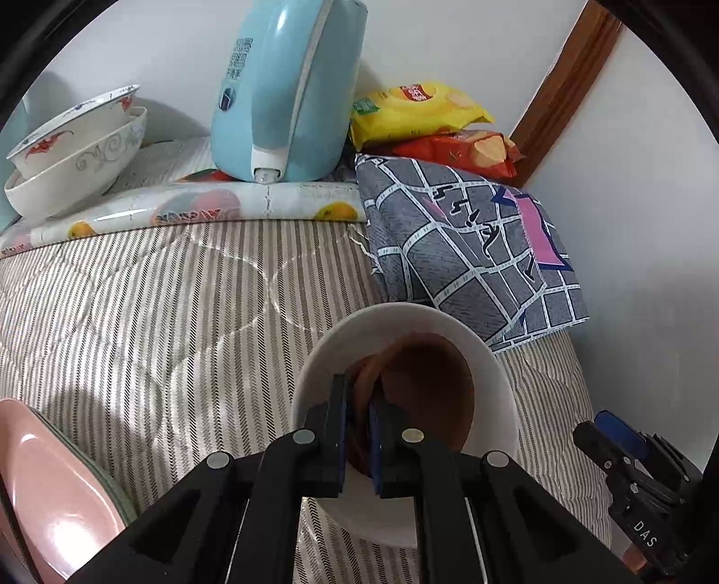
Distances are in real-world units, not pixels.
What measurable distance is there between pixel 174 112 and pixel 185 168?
0.119 m

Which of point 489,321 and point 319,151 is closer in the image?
point 489,321

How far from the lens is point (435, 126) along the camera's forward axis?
0.254m

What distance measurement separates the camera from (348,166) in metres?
0.283

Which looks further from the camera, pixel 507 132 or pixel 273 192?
pixel 507 132

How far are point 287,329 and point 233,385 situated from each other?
2.07 inches

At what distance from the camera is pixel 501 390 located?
0.139 metres

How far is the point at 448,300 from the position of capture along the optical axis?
0.557 ft

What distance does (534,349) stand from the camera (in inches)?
9.66

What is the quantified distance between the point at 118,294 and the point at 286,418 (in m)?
0.158

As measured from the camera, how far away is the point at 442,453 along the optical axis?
2.75 inches

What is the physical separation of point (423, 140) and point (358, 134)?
0.077 metres

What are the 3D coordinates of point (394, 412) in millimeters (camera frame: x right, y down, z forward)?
(14, 35, 92)

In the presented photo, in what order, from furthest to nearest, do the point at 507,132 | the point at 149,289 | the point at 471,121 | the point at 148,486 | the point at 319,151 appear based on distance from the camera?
the point at 507,132 > the point at 471,121 > the point at 319,151 > the point at 149,289 > the point at 148,486

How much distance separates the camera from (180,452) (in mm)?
122

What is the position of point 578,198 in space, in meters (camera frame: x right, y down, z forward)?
(0.381, -0.195, 0.327)

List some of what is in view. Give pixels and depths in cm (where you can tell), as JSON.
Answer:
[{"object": "blue kettle", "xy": [288, 90], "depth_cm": 12.4}, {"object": "fruit-print cloth", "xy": [198, 209], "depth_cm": 18.5}, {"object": "striped bed cover", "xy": [157, 306], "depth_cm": 16.0}, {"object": "pink plate", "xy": [54, 485]}]

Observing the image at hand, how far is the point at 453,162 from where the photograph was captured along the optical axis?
10.13 inches
